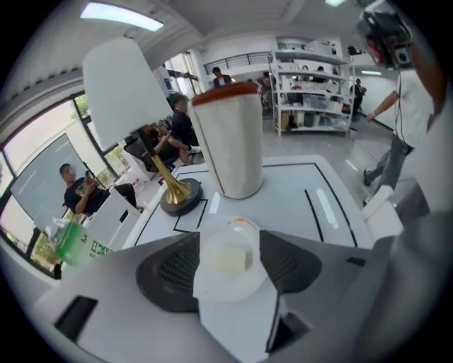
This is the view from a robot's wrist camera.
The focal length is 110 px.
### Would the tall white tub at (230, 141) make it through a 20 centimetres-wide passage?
yes

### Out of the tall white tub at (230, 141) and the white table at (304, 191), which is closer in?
Looks like the tall white tub.

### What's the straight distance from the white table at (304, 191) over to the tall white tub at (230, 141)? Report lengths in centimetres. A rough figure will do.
roughly 22 centimetres

